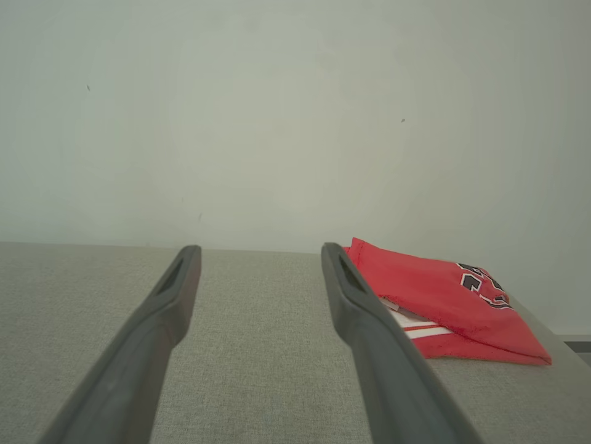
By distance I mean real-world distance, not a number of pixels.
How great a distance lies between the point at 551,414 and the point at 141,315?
0.34 meters

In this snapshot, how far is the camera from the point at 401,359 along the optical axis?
6.6 cm

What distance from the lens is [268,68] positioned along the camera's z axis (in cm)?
52.8

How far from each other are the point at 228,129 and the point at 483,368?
512 mm

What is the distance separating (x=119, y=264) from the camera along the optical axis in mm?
402

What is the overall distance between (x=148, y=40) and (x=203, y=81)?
0.365 ft

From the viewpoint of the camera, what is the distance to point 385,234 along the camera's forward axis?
0.63m

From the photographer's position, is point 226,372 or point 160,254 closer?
point 226,372

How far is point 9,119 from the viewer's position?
53.3cm

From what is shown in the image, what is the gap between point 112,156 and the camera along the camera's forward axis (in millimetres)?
563

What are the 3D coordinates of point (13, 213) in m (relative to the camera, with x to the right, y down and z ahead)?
(-0.611, -0.022, 0.591)

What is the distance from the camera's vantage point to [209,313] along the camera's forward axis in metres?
0.32

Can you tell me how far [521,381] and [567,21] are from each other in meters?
0.59

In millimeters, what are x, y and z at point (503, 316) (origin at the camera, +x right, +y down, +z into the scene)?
(222, 100, 325)

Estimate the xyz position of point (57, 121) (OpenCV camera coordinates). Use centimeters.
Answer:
(-45.0, -19.2, 53.9)

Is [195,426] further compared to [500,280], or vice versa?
[500,280]

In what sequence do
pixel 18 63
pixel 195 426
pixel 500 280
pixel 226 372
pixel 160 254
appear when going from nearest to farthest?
pixel 195 426, pixel 226 372, pixel 160 254, pixel 18 63, pixel 500 280

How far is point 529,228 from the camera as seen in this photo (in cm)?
63.4

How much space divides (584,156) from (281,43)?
0.60m

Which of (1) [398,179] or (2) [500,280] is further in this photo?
(2) [500,280]

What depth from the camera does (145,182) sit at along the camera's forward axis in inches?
22.92

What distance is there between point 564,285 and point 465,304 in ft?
1.79

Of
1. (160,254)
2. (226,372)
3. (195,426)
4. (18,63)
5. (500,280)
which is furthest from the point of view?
(500,280)
